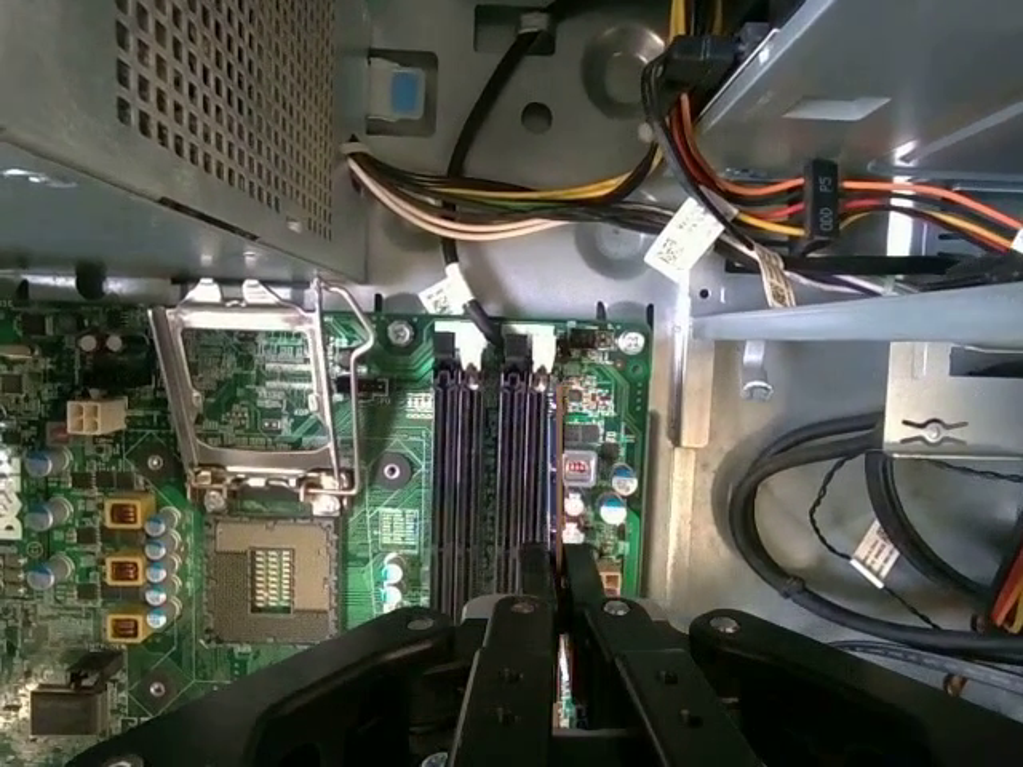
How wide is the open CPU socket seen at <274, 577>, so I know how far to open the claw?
4.1 centimeters.
